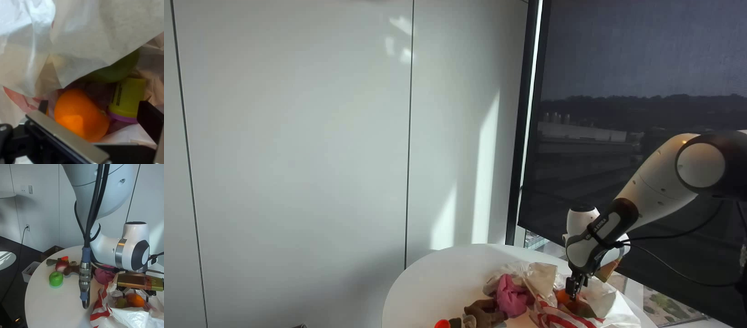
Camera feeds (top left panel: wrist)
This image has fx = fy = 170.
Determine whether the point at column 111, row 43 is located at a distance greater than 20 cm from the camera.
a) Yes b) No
b)
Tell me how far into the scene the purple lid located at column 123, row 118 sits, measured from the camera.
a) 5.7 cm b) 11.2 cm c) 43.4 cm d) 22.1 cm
d)
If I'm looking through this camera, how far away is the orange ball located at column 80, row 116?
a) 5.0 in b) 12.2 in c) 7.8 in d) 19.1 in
c)
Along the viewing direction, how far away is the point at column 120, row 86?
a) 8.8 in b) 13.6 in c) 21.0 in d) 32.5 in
a)
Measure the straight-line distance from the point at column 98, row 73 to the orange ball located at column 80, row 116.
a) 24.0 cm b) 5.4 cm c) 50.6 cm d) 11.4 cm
b)
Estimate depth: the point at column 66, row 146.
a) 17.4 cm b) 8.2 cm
b)
